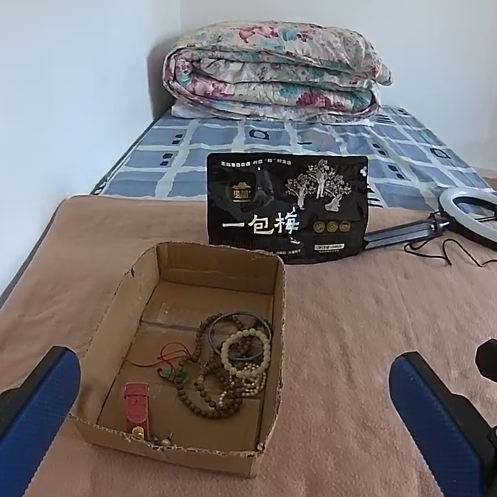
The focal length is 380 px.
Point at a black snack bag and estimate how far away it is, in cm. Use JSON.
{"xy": [302, 209], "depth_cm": 52.7}
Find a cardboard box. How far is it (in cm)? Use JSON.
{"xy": [173, 285], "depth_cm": 48.3}
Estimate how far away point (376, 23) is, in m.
1.36
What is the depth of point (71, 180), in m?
0.67
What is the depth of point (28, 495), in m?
0.24
